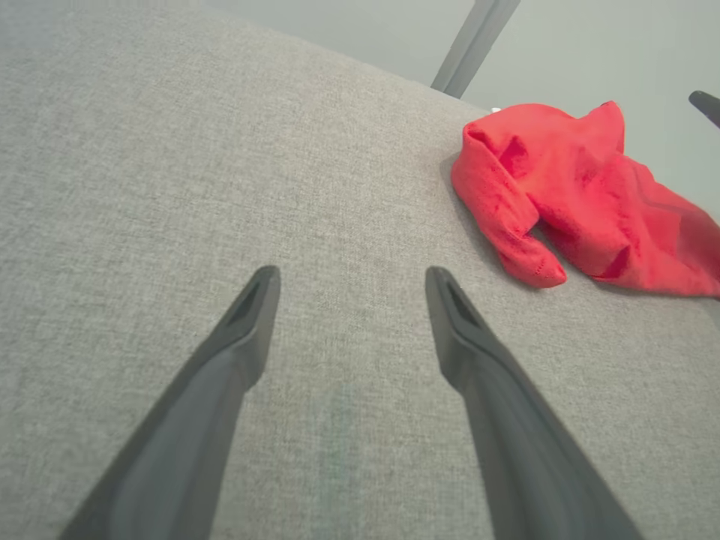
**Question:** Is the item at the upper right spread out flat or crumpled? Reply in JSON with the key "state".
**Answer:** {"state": "crumpled"}

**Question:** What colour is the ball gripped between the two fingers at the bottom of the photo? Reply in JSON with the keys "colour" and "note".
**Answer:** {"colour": null, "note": "There is no ball between the fingers; they are apart and holding nothing."}

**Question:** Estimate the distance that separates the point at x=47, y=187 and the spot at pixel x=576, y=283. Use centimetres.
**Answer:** Best guess: 28.5 centimetres.

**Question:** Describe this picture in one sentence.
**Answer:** A gripper's two grey fingers reach over a grey, fabric-textured surface with a red cloth lying at the upper right.

